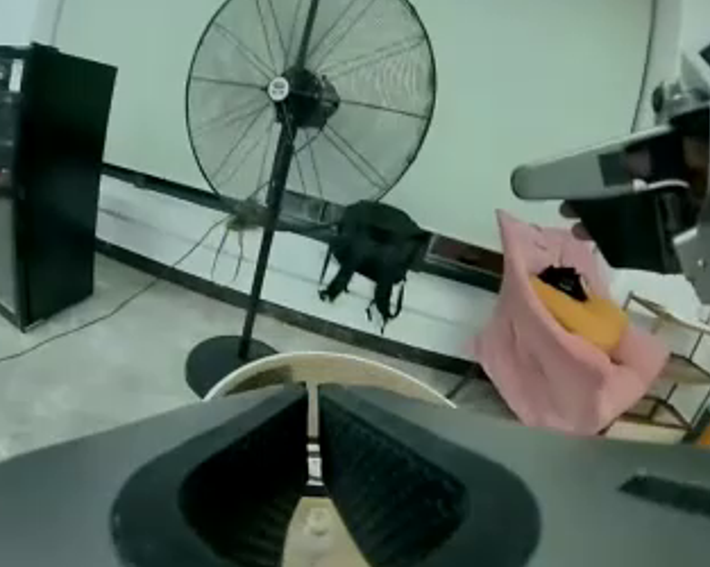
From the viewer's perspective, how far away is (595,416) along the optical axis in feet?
3.42

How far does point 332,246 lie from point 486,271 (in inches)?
39.45

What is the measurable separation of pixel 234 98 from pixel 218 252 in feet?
3.10

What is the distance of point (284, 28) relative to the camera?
802mm

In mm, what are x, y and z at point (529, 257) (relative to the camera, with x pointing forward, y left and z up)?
(1355, -717, 88)

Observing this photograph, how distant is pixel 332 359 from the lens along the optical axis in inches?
34.64

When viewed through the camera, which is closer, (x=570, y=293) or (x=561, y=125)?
(x=570, y=293)

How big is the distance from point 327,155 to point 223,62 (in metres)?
0.45

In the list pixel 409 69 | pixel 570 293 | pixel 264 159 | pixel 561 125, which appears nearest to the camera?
pixel 409 69

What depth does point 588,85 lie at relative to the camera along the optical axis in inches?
56.77

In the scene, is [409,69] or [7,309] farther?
[7,309]

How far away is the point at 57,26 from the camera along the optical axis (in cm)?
139.6

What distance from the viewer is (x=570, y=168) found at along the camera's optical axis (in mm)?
184

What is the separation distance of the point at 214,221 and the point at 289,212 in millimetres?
885

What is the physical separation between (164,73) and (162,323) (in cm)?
141.7

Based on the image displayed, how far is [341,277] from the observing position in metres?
1.65

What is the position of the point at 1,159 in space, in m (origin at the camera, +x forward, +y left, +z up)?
(0.765, 1.225, 0.372)

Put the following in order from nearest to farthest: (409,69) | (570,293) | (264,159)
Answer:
(409,69) → (264,159) → (570,293)

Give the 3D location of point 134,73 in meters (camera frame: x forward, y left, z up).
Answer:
(1.534, 1.314, 1.225)

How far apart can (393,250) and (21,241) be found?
1.54 m

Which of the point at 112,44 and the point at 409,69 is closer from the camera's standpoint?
the point at 409,69

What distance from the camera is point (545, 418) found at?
3.777 feet

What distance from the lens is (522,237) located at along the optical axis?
136.7 centimetres
